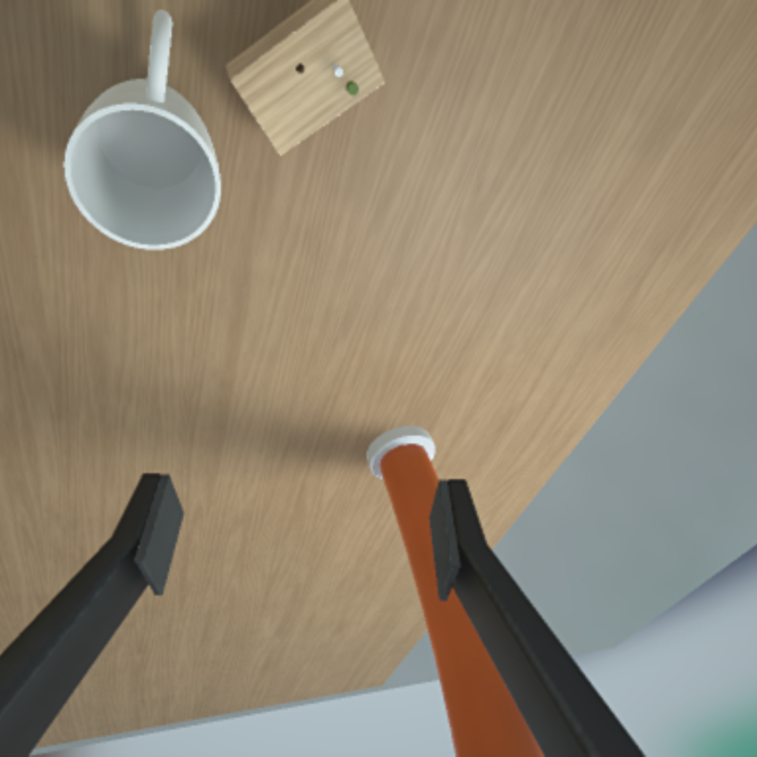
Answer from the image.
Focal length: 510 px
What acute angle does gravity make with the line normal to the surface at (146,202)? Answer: About 83°
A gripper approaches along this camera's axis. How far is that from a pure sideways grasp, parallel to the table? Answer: About 44°
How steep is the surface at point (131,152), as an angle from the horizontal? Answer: About 0°
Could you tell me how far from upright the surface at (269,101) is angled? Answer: About 90°
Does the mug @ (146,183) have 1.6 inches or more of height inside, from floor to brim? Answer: Yes
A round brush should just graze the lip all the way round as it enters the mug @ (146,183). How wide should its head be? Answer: About 3.2 inches
